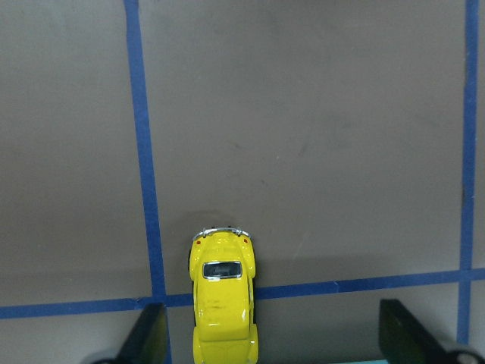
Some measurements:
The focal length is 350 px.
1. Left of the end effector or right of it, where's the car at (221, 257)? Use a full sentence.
In the photo, the car at (221, 257) is found to the left of the gripper.
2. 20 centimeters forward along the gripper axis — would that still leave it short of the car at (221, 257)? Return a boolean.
false
